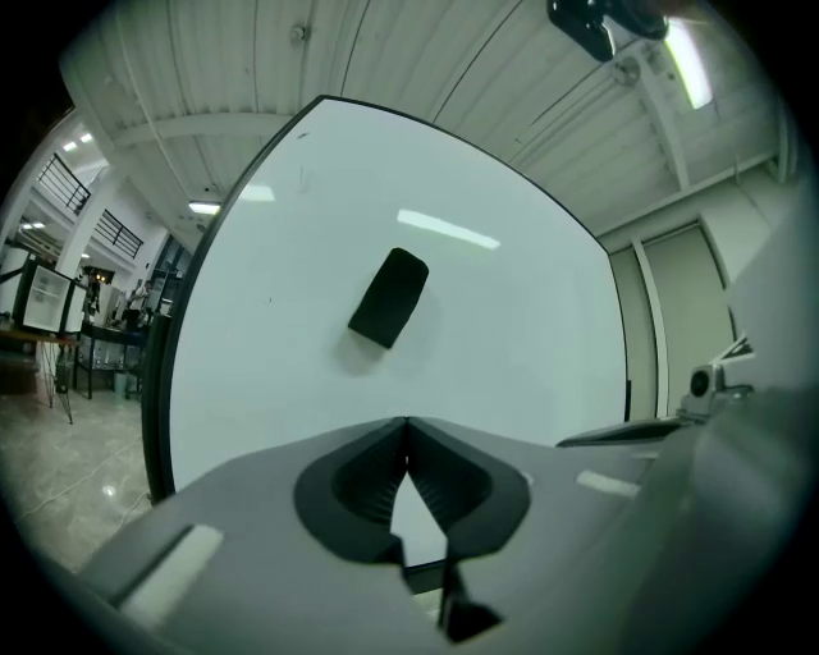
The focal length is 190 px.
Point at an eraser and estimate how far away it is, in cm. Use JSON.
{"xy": [390, 298], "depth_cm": 19.3}
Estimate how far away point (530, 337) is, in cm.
27.9
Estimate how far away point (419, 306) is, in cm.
21.5
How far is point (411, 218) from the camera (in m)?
0.23
